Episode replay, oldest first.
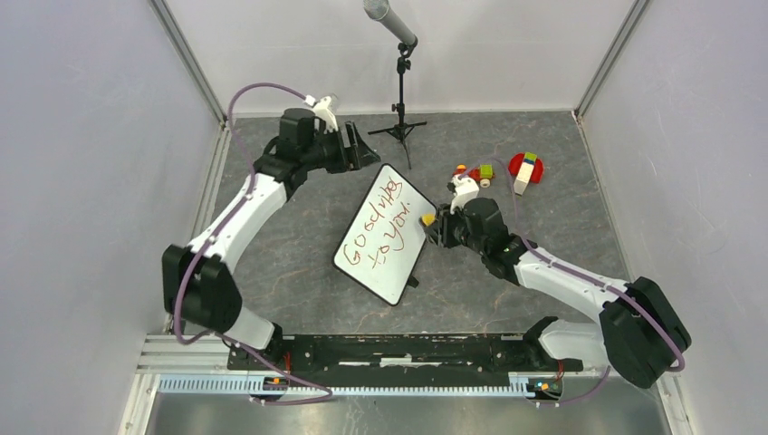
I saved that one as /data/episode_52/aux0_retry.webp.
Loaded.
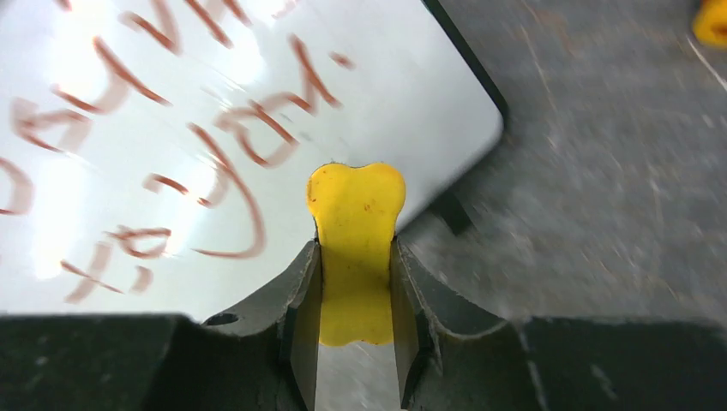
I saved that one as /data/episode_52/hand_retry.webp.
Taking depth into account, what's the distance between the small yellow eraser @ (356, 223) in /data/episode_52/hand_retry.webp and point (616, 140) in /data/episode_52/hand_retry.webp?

174 mm

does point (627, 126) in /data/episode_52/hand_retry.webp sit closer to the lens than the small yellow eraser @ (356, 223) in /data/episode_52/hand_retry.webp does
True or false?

false

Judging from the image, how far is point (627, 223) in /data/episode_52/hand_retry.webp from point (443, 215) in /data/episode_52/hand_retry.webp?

101 mm

